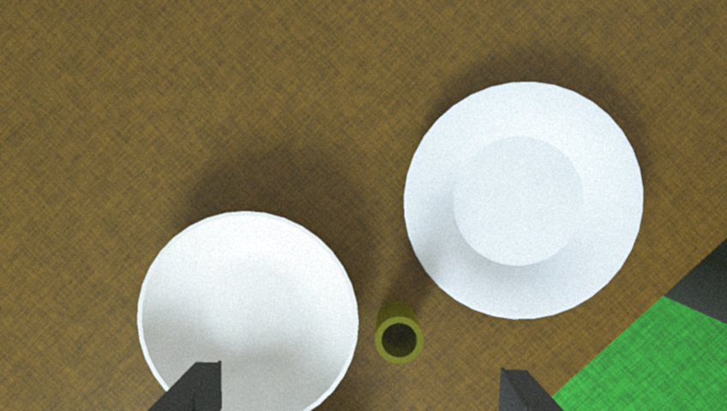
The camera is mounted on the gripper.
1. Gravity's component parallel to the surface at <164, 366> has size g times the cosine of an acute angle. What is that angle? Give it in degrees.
Roughly 34 degrees.
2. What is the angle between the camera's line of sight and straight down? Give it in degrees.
Roughly 5 degrees.
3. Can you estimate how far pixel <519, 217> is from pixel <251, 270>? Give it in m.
Roughly 0.20 m.
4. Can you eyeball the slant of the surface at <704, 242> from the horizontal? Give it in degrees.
Roughly 0 degrees.
